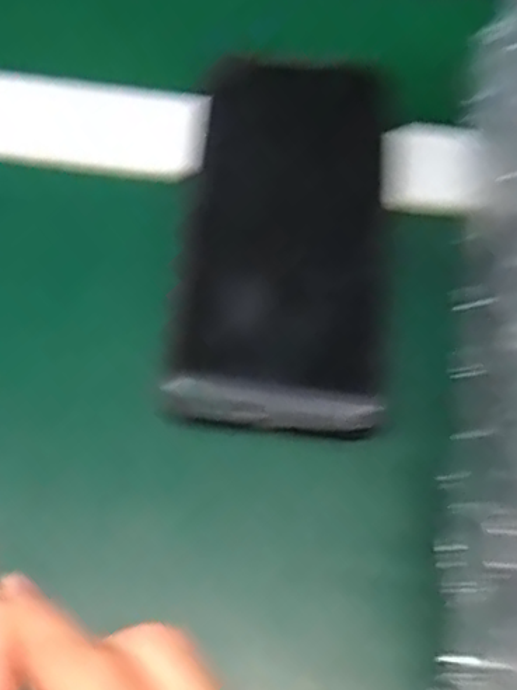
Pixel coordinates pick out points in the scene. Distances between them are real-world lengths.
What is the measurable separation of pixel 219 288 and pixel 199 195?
41 millimetres

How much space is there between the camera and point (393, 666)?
10.04 inches

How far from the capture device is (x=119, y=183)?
332mm

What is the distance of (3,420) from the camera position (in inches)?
11.29

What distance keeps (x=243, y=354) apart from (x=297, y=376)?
0.069 feet

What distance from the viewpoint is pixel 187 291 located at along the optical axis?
302 mm

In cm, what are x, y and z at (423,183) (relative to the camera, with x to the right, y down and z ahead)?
(6.5, -6.3, 33.5)

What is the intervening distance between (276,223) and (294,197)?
0.016 metres

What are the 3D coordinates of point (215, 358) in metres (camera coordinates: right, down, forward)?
(-0.015, 0.005, 0.292)

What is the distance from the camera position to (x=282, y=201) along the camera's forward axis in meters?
0.327

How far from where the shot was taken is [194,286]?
30.3cm

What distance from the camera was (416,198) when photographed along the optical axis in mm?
333

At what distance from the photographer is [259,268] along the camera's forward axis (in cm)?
31.1

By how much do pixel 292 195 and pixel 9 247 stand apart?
0.363 feet

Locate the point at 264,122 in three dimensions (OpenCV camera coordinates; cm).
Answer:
(0.2, -8.9, 34.2)

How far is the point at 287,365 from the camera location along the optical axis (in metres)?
0.296
